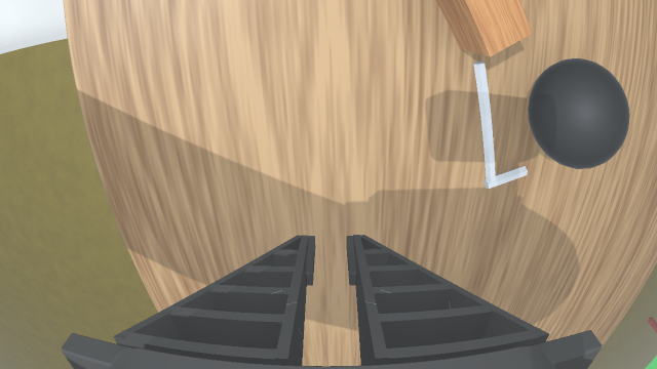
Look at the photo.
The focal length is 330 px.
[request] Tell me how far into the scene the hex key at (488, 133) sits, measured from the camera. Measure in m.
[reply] That's 0.190 m.
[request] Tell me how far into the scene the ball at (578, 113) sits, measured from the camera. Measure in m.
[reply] That's 0.135 m.
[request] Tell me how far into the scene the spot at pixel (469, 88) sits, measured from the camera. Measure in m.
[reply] That's 0.183 m.
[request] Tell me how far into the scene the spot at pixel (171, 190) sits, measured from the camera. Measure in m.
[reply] That's 0.198 m.
